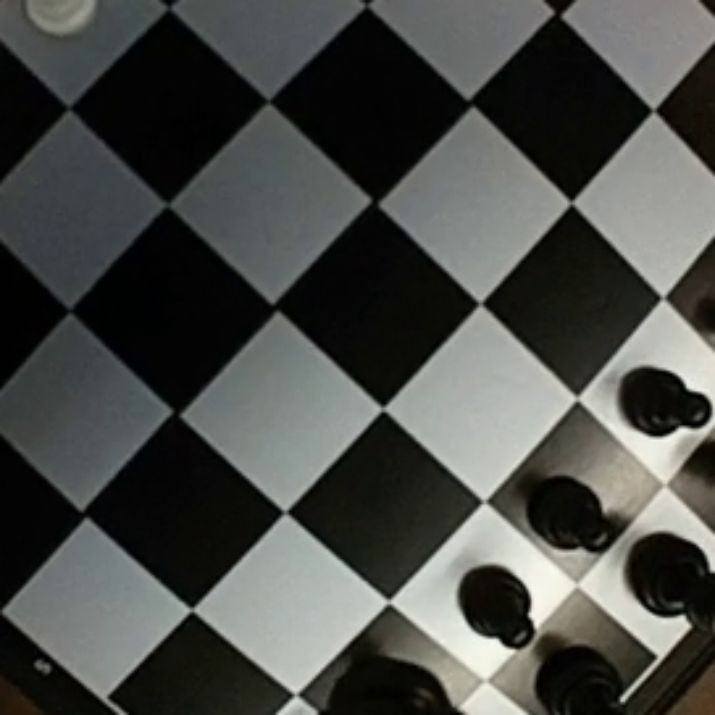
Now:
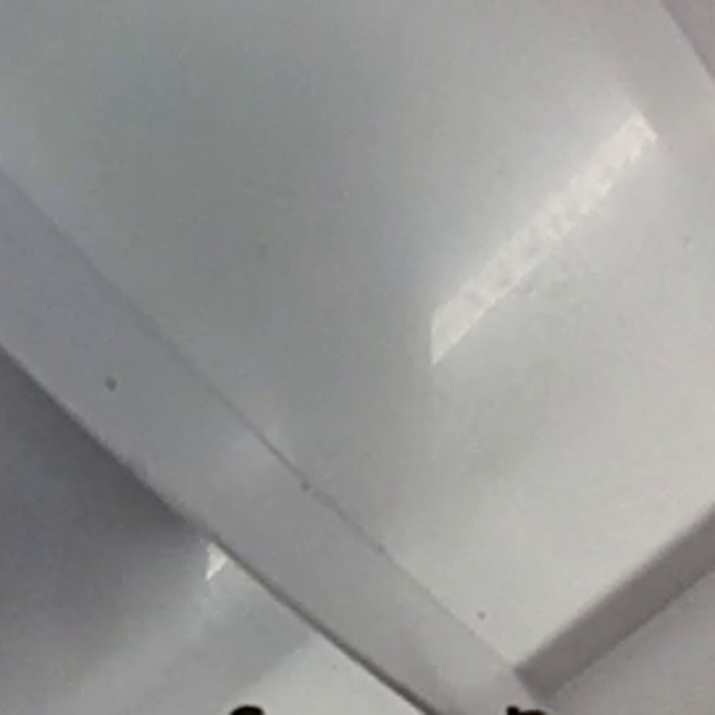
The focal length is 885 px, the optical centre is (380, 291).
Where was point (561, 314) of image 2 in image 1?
out of view
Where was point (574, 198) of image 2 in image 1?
out of view
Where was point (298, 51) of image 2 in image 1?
out of view
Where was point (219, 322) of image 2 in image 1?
out of view
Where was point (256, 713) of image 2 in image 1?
on the gripper
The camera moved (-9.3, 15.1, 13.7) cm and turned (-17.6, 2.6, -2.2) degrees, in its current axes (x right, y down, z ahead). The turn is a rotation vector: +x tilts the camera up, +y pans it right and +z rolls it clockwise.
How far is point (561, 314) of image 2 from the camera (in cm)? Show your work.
In image 1: out of view, so can't triangulate
Estimated depth ≈ 11.6 cm
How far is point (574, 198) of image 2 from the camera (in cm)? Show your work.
In image 1: out of view, so can't triangulate
Estimated depth ≈ 11.2 cm
